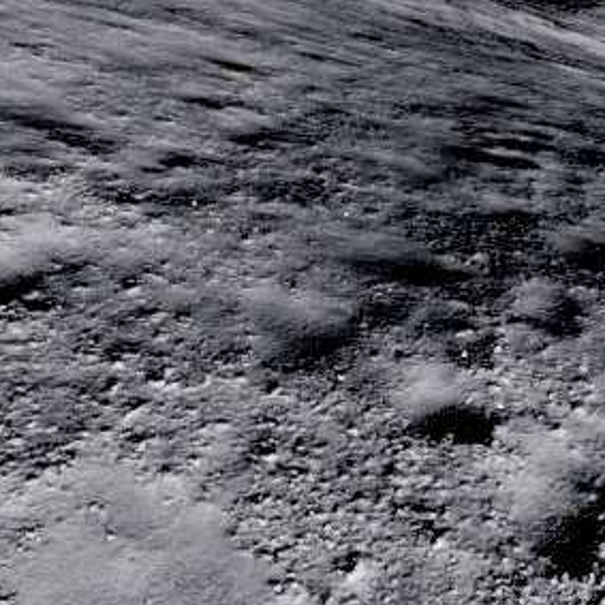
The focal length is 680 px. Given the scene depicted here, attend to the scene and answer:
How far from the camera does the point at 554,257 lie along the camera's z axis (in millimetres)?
7364

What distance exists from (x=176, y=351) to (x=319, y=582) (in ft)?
6.19

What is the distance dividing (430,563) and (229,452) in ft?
4.31

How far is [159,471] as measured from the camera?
3834 mm

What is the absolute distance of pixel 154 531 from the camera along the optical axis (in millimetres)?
3531

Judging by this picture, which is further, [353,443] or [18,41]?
[18,41]

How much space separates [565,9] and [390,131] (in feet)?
125

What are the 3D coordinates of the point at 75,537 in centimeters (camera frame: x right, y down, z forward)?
(-115, 120, 340)

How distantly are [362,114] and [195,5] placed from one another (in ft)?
15.7

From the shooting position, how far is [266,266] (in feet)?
19.2

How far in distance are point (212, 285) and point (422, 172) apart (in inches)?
166

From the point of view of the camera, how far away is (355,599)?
3.49 meters

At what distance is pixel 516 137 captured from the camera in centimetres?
1109

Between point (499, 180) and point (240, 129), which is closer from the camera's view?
point (240, 129)

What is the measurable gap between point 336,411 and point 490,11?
27.4 metres

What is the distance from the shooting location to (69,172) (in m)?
6.34

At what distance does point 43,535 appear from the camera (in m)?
3.37

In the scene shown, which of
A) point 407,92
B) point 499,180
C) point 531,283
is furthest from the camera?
point 407,92

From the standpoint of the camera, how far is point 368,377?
4907mm

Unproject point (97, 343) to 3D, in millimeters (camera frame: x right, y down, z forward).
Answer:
(-1391, 284, 4592)

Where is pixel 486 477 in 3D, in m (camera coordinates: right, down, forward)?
(1.18, 1.14, 4.39)

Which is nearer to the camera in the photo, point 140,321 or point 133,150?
point 140,321

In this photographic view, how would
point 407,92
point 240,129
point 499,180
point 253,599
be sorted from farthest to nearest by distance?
point 407,92, point 499,180, point 240,129, point 253,599
